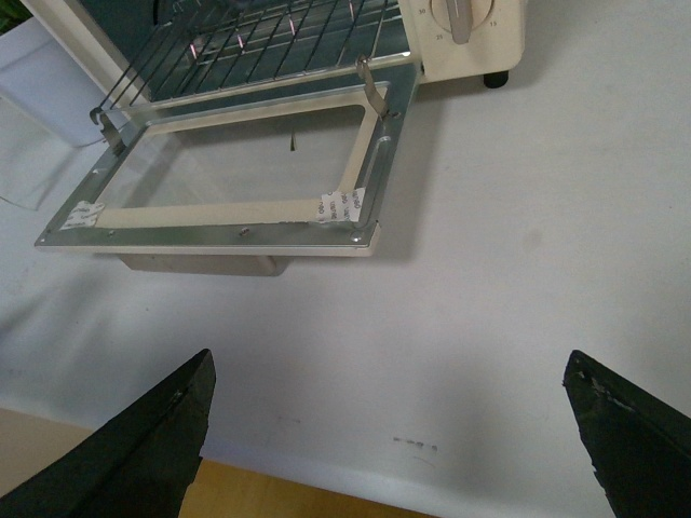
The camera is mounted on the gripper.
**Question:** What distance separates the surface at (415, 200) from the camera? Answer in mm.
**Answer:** 285

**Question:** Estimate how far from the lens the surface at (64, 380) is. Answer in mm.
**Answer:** 308

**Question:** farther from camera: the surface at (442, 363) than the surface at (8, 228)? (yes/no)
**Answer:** No

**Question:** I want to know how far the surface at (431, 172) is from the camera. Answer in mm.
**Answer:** 293

